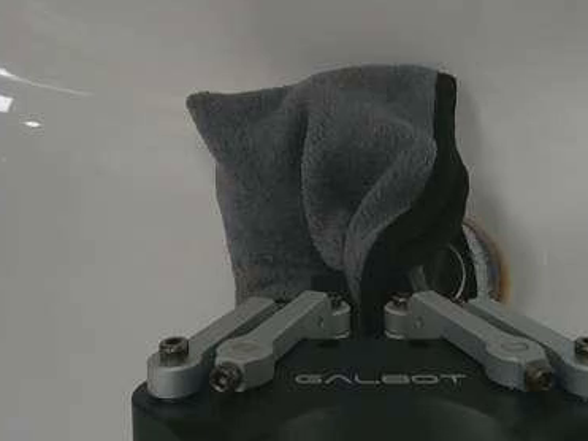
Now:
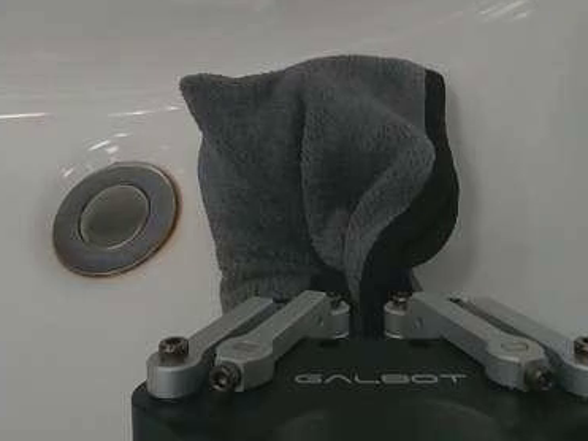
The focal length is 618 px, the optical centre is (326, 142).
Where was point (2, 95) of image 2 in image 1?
hidden
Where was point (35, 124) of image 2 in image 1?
hidden
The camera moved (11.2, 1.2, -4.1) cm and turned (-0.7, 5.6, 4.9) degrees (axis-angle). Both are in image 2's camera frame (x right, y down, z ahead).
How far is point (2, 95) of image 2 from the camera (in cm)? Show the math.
Same point in image 1: hidden, so can't triangulate
Depth by eye ≈ 29.4 cm
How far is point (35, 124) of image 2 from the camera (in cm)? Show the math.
Same point in image 1: hidden, so can't triangulate
Depth by eye ≈ 29.3 cm
